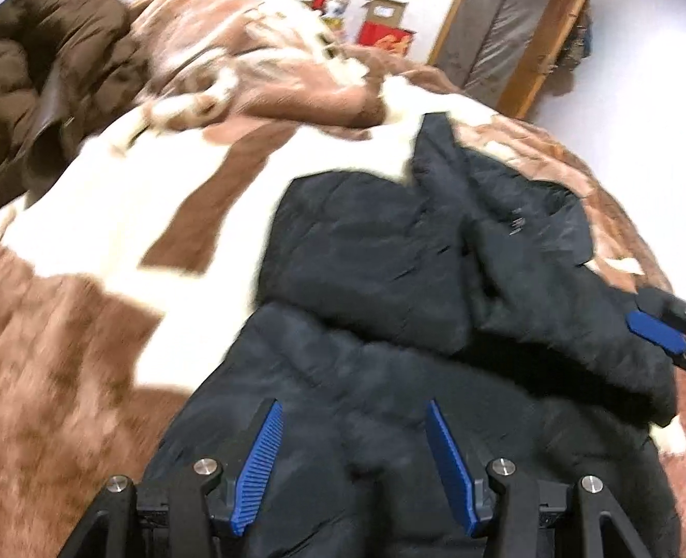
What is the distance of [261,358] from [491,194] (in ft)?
1.101

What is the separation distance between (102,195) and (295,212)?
233mm

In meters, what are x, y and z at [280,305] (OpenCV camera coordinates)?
(-0.043, 0.018, 0.216)

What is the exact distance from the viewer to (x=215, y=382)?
165 mm

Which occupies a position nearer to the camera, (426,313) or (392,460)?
(392,460)

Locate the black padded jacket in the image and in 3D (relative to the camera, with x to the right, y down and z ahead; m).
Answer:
(408, 275), at (0.049, -0.003, 0.233)

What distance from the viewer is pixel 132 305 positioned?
21.3 cm

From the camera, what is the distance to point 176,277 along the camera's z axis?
0.241 m

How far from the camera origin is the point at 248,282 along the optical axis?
254 millimetres

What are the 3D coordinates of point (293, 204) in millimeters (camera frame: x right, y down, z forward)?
(-43, -65, 268)

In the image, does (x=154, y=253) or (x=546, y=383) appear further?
(x=154, y=253)

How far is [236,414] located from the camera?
14.7 centimetres

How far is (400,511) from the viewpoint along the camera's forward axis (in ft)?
0.435

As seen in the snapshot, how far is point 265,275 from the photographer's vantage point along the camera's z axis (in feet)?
0.760

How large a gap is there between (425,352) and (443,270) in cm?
6.9

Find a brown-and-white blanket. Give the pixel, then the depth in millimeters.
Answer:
(98,254), 230 millimeters

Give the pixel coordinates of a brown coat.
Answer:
(30,94)

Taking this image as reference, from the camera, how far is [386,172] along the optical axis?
0.426m

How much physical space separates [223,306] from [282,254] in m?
0.060
